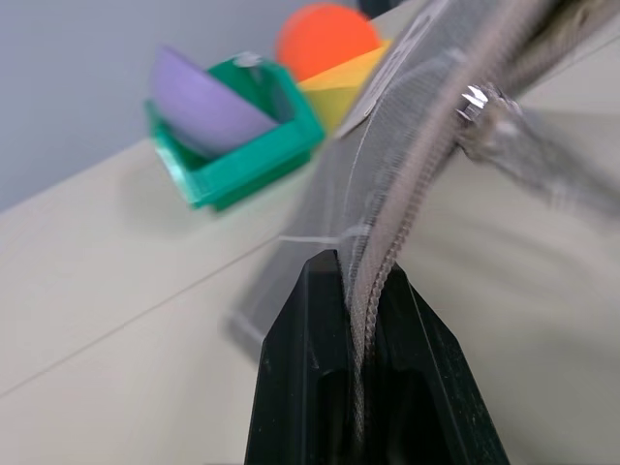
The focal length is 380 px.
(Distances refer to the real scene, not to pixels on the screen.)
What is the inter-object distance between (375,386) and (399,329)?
0.010 metres

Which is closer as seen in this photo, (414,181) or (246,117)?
(414,181)

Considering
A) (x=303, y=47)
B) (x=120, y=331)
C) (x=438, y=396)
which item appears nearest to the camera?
(x=438, y=396)

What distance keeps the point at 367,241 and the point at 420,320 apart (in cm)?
1.6

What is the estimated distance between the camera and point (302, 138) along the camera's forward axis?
314 mm

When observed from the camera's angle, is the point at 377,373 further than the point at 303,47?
No

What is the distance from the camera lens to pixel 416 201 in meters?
0.067

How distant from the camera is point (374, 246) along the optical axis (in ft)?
0.223

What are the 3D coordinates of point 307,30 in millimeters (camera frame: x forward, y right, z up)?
(347, -3, 183)

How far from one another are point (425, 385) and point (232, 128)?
279 millimetres

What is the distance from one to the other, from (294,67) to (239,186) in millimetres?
128

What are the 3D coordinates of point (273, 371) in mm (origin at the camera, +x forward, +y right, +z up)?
(60, -6, -22)

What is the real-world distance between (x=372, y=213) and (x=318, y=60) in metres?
0.328

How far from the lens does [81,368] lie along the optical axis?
25.3 cm

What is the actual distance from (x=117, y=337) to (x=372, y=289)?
25.3 cm

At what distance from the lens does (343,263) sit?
0.236ft

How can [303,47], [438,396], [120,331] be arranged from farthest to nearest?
[303,47] > [120,331] > [438,396]

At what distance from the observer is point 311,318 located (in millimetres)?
64

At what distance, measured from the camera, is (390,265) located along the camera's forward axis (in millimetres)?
68

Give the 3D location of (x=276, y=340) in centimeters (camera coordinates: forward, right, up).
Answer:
(6.4, -0.6, -1.8)

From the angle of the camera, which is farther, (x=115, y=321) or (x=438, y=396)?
(x=115, y=321)

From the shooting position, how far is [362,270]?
68 millimetres

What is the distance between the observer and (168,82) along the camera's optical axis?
0.290m
